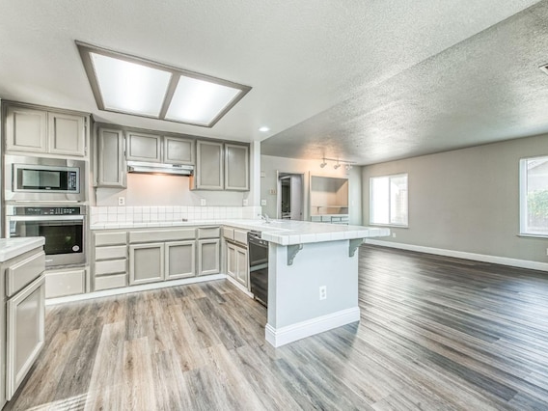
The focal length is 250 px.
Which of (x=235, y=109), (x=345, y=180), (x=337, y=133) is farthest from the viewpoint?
(x=345, y=180)

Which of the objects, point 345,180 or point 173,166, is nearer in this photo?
point 173,166

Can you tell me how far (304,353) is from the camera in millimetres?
1931

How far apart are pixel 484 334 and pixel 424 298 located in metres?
0.86

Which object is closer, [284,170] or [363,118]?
[363,118]

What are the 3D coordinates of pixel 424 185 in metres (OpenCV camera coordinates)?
(3.73, -0.49, 6.31)

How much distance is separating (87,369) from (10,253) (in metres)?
0.99

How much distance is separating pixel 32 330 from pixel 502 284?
5374mm

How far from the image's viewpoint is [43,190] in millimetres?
2690

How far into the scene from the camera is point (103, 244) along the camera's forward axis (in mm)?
2998

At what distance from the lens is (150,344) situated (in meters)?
2.00

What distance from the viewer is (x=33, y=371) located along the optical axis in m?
1.65

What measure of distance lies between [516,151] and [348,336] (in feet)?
16.8

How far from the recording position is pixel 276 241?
1.90 meters

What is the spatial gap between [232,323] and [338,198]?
593 cm

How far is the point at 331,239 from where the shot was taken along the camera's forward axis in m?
2.07

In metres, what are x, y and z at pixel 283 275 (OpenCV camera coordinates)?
(0.07, 0.58, 2.05)

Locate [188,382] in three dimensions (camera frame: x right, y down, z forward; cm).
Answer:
(-56, 114, 159)

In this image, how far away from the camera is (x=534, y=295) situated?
327 cm

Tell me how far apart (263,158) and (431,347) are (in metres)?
5.12

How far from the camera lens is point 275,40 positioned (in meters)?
1.69

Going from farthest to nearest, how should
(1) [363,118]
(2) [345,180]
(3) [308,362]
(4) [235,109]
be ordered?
1. (2) [345,180]
2. (1) [363,118]
3. (4) [235,109]
4. (3) [308,362]
